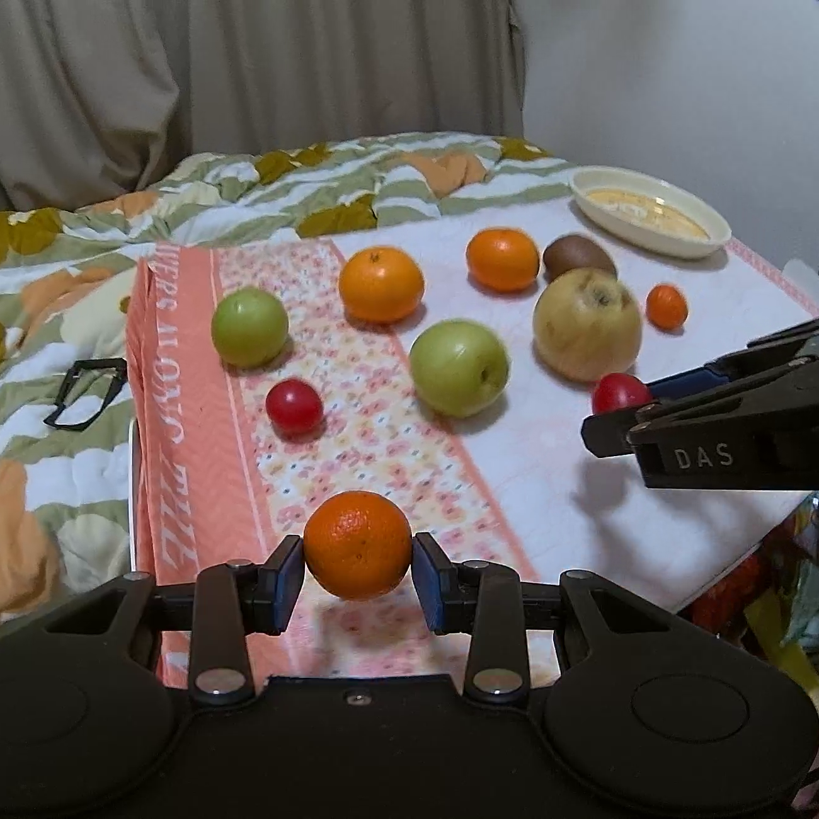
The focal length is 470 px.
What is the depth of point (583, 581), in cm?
9.4
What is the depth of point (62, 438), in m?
0.54
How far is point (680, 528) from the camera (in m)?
0.20
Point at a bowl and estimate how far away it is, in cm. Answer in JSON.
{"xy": [637, 208], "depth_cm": 44.1}
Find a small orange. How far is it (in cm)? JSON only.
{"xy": [357, 538], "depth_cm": 14.0}
